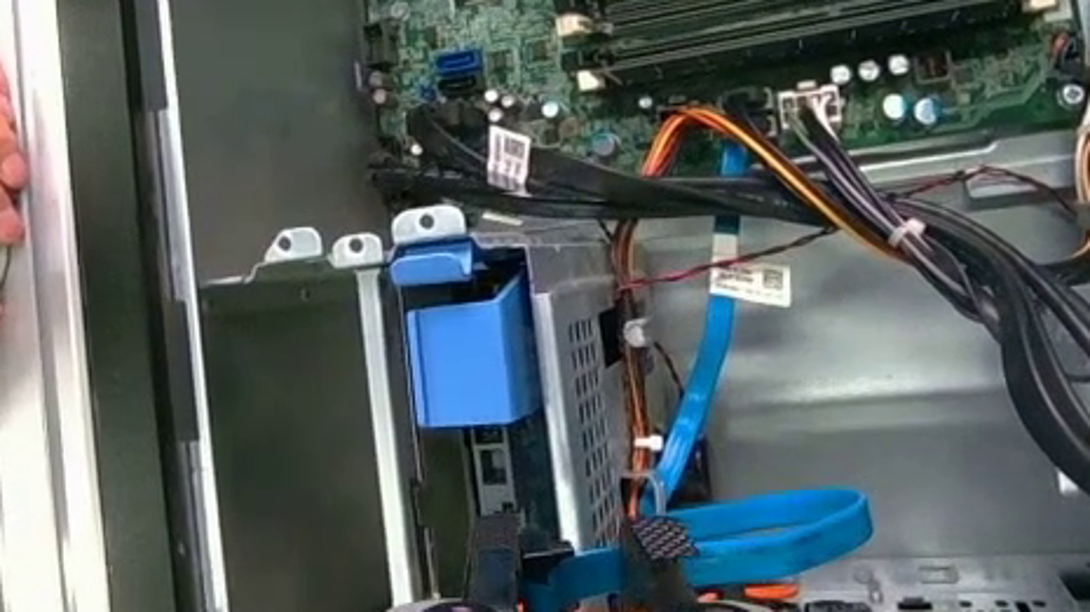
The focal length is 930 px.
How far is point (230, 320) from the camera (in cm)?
25.8
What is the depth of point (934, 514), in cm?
31.4
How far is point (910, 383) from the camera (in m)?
0.32
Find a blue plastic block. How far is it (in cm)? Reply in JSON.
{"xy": [474, 366], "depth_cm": 20.0}
